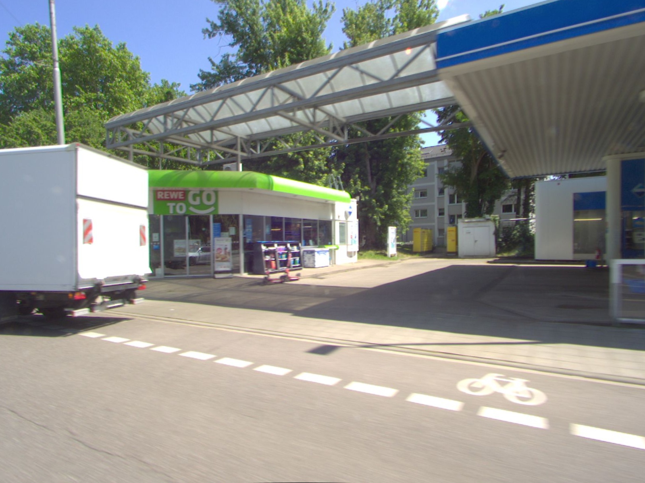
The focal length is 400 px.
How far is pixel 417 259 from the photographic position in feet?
100

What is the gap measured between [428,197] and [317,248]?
40160 millimetres

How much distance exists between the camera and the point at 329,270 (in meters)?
18.9

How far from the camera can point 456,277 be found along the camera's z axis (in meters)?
16.5

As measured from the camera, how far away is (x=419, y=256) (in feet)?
103

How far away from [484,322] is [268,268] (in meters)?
10.7

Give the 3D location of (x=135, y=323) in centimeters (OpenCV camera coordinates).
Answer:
(-400, 167, 819)

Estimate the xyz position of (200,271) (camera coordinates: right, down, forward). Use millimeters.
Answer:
(-4863, 1141, 15487)

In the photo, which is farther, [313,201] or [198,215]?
[313,201]

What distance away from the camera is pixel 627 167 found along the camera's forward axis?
56.2 feet

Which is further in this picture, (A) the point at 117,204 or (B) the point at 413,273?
(B) the point at 413,273

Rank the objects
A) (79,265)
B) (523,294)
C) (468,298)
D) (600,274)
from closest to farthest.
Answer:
(79,265) < (468,298) < (523,294) < (600,274)

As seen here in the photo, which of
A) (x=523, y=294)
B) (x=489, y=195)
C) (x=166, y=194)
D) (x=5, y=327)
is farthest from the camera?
(x=489, y=195)

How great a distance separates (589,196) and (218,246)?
788 inches

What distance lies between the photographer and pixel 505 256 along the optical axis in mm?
28603

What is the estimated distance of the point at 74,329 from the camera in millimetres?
7376

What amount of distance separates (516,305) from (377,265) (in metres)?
13.9

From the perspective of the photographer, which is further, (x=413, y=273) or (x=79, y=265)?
(x=413, y=273)

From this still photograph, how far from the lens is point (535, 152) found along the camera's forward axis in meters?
16.2

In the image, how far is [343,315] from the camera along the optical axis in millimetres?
8302

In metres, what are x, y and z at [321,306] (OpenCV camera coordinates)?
(-0.03, 1.48, 9.32)

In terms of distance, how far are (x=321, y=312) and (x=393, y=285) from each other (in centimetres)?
534

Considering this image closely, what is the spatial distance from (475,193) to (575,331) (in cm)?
2955
